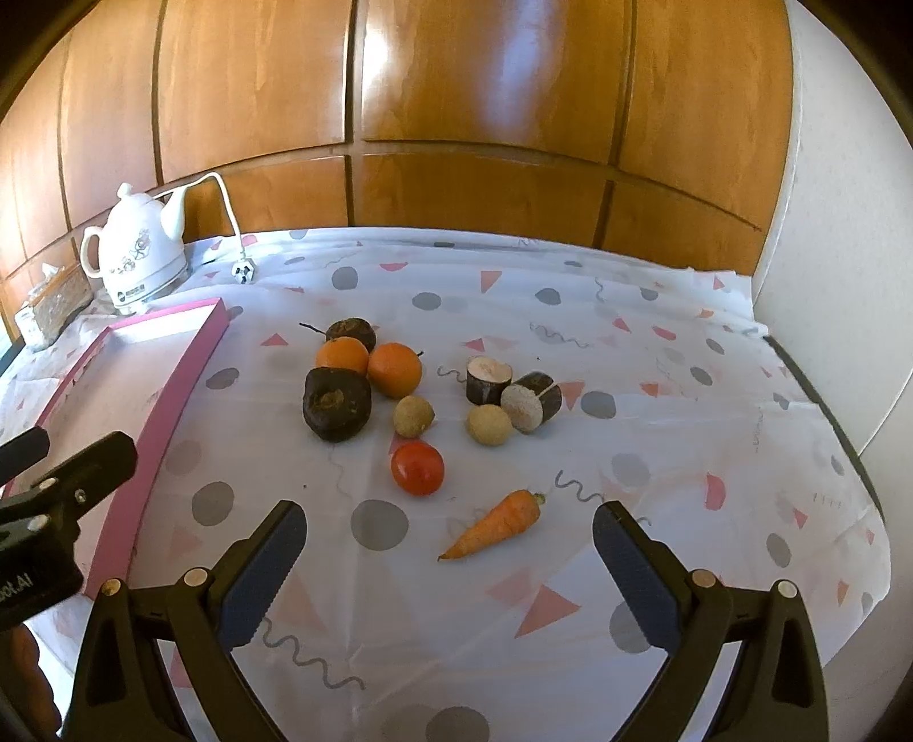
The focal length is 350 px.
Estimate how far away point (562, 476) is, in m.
0.209
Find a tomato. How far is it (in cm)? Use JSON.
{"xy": [416, 464], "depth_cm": 18.6}
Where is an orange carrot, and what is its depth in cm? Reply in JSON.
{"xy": [514, 513], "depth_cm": 16.8}
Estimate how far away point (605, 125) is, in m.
0.360
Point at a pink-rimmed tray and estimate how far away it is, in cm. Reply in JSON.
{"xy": [172, 338], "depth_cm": 28.6}
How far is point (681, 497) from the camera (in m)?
0.195
